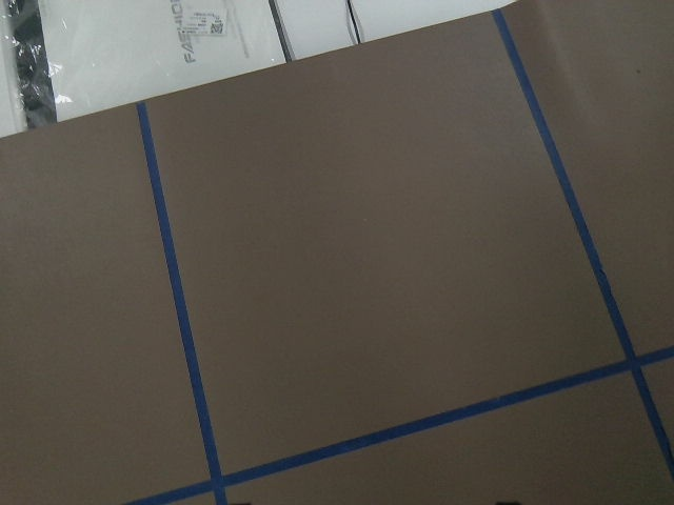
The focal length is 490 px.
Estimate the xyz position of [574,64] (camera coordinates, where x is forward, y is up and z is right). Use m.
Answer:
(0.517, 0.202, 0.251)

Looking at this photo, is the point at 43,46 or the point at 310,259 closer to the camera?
the point at 310,259

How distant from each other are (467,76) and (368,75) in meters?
0.105

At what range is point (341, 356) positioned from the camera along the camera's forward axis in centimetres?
46.7

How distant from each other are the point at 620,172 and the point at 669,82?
11.5 cm

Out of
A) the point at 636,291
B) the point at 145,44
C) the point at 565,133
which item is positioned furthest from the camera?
the point at 145,44

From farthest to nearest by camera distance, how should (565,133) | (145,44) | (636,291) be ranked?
(145,44)
(565,133)
(636,291)

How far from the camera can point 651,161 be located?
489 millimetres

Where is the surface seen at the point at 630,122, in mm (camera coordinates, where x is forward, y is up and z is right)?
(499, 136, 299)

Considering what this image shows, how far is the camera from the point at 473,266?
1.566ft

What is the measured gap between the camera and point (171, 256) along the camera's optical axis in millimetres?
500

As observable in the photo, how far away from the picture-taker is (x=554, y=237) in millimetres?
479

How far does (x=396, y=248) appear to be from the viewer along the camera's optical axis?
1.596 feet

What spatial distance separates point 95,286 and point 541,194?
0.460 metres

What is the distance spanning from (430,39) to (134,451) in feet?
1.702

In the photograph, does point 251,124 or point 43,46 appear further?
point 43,46

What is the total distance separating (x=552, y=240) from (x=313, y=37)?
1.180 ft

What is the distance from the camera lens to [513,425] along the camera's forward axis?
0.444m

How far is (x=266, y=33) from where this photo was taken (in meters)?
0.582

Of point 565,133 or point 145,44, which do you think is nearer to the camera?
point 565,133

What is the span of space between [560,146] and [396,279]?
8.55 inches

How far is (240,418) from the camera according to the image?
462 mm

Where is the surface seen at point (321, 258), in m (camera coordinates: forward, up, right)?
(0.489, -0.003, -0.016)
